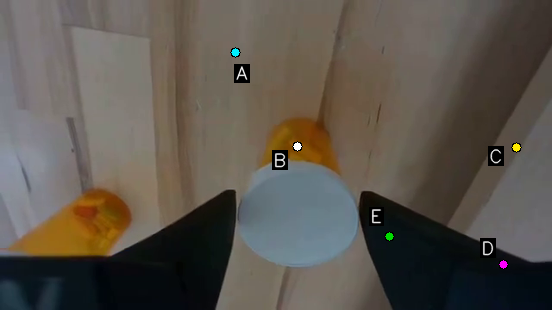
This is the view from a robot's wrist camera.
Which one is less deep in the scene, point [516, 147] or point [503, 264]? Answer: Point [503, 264].
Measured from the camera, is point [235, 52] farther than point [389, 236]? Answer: Yep.
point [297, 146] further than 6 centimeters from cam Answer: Yep.
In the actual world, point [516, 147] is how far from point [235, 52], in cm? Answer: 13.0 centimeters.
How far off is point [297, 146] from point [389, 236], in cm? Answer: 6.5 centimeters.
